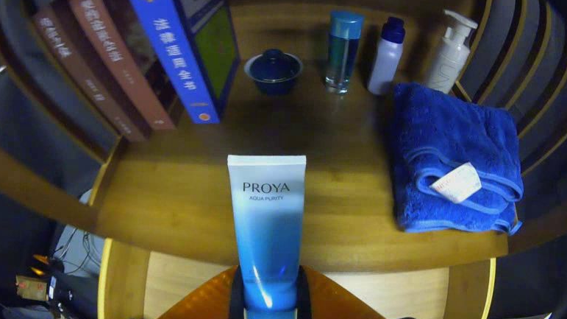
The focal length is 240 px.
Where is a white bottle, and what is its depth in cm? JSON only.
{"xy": [387, 55], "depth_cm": 24.0}
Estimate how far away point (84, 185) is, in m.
1.14
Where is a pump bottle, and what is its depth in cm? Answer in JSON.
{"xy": [449, 51], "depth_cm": 20.1}
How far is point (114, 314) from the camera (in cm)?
22.2
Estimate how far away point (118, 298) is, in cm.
23.9
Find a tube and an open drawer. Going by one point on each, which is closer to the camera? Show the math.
Tube: pixel (267, 224), depth ≈ 10.6 cm
Open drawer: pixel (384, 300), depth ≈ 26.2 cm
Comparison: 10.6 < 26.2
Closer to the camera: tube
